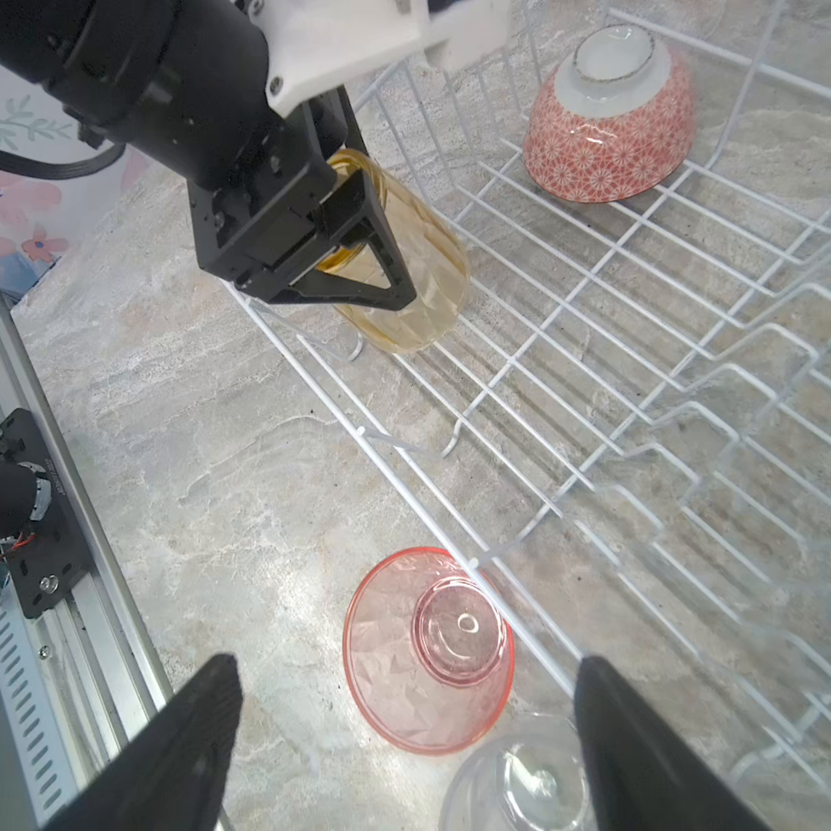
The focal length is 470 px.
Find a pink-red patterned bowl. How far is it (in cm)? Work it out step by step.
Location: (610, 116)
Edges: (553, 74), (672, 170)
Span in the image = √((672 - 553)² + (170 - 74)²) = 153 px
Real span ≈ 10.0 cm
Distance = focal length × real span / span in the image = 470 × 10.0 / 153 = 30.7 cm
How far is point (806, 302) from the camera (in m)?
0.294
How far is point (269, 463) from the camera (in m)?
0.379
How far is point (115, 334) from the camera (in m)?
0.479
